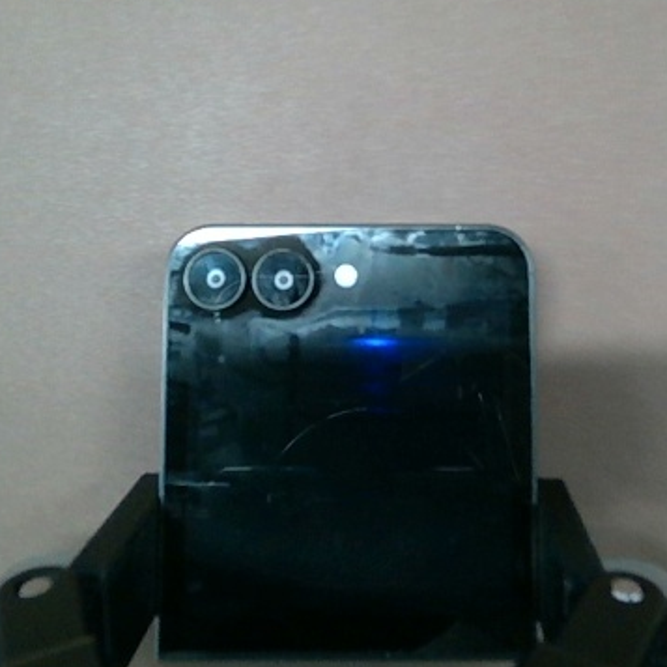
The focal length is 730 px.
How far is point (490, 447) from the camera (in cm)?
14.4
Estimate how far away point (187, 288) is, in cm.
14.5
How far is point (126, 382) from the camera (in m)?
0.160
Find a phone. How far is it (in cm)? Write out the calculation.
Position in the image: (350, 482)
Opposite edges: (165, 441), (531, 441)
Span in the image = 531 - 165 = 366 px
Real span ≈ 7.3 cm
Distance = focal length · real span / span in the image = 730 · 7.3 / 366 = 14.6 cm
